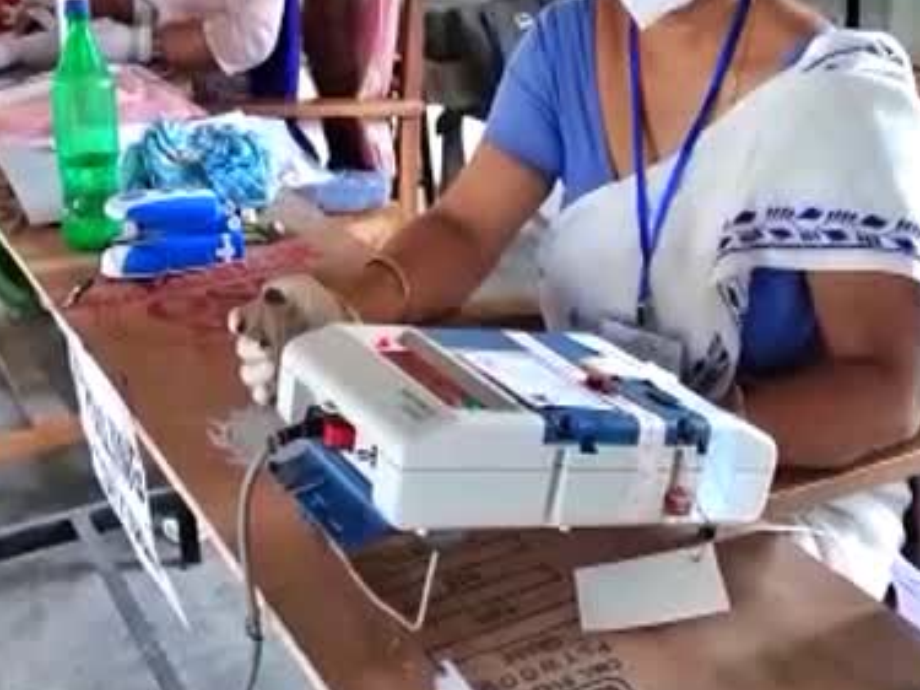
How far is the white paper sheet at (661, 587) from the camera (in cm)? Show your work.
Endpoints: (576, 605), (722, 574)
Physical span ≈ 8.9 cm
Apparent span = √((722 − 576)² + (605 − 574)²) = 149 px
Focal length ≈ 1470 px
Depth = focal length × physical span / apparent span = 1470 × 8.9 / 149 = 87.8 cm
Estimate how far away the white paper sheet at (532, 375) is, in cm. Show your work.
Endpoints: (455, 352), (609, 407)
Physical span ≈ 9.7 cm
Apparent span = √((609 − 455)² + (407 − 352)²) = 164 px
Depth = focal length × physical span / apparent span = 1470 × 9.7 / 164 = 86.9 cm
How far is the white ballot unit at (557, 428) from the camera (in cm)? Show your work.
Endpoints: (283, 422), (768, 434)
Physical span ≈ 28.0 cm
Apparent span = √((768 − 283)² + (434 − 422)²) = 485 px
Depth = focal length × physical span / apparent span = 1470 × 28.0 / 485 = 84.9 cm
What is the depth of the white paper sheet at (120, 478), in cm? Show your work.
Endpoints: (65, 328), (189, 629)
Physical span ≈ 32.2 cm
Apparent span = √((189 − 65)² + (629 − 328)²) = 326 px
Depth = focal length × physical span / apparent span = 1470 × 32.2 / 326 = 145.2 cm
